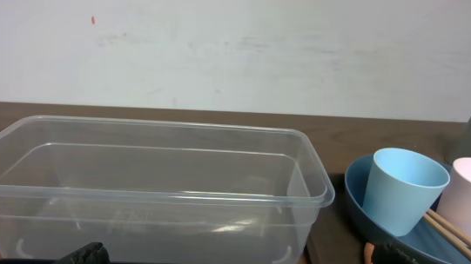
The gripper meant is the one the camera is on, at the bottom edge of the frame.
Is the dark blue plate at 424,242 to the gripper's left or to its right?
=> right
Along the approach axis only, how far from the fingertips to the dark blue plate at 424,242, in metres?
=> 0.175 m
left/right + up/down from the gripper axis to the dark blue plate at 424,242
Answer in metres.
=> 0.212 m right, 0.158 m down
